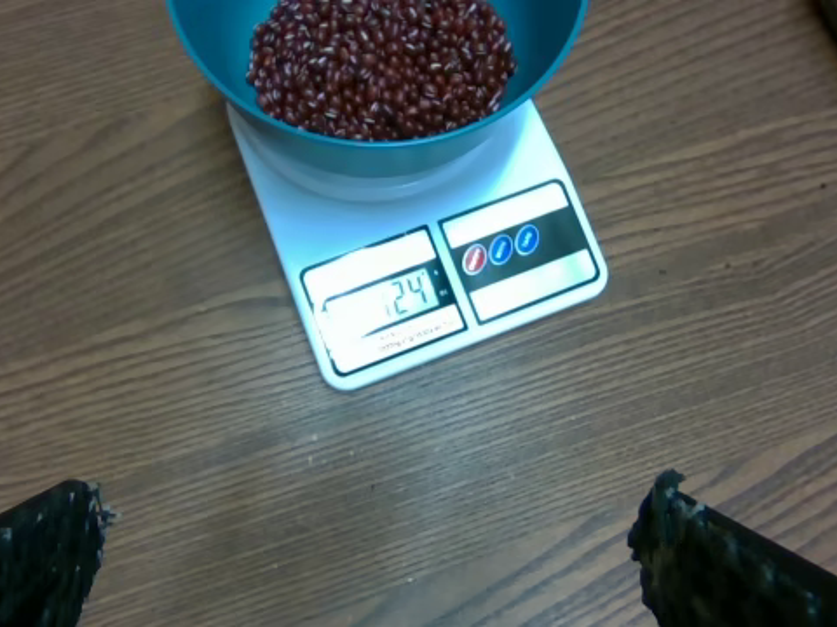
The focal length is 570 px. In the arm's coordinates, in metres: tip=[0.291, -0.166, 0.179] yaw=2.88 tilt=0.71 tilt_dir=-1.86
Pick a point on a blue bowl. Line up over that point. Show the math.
Blue bowl: pixel (346, 159)
Spot straight below the gripper: (366, 480)
Gap right in the image ≈ -0.011 m
Gap up in the image ≈ 0.125 m
Image right, in the arm's axes = (cos(yaw), sin(yaw)) = (cos(2.88), sin(2.88)) = (-0.966, 0.259)
Image up, in the arm's axes = (-sin(yaw), cos(yaw)) = (-0.259, -0.966)
Move = gap right × image right + gap up × image up = -0.011 × (-0.966, 0.259) + 0.125 × (-0.259, -0.966) = (-0.022, -0.124) m
New position = tip + move = (0.291, -0.166) + (-0.022, -0.124) = (0.269, -0.290) m
Distance to move = √((-0.022)² + (-0.124)²) = 0.126 m
Lined up before moving (within 0.02 m)? 0.126 ≥ 0.02, so no
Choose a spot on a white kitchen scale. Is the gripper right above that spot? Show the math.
White kitchen scale: pixel (435, 258)
Spot straight below the gripper: (366, 480)
Gap right in the image ≈ 0.033 m
Gap up in the image ≈ 0.106 m
Image right, in the arm's axes = (cos(yaw), sin(yaw)) = (cos(2.88), sin(2.88)) = (-0.966, 0.259)
Image up, in the arm's axes = (-sin(yaw), cos(yaw)) = (-0.259, -0.966)
Move = gap right × image right + gap up × image up = 0.033 × (-0.966, 0.259) + 0.106 × (-0.259, -0.966) = (-0.059, -0.094) m
New position = tip + move = (0.291, -0.166) + (-0.059, -0.094) = (0.232, -0.260) m
Distance to move = √((-0.059)² + (-0.094)²) = 0.111 m
Lined up (within 0.02 m)? 0.111 ≥ 0.02, so no
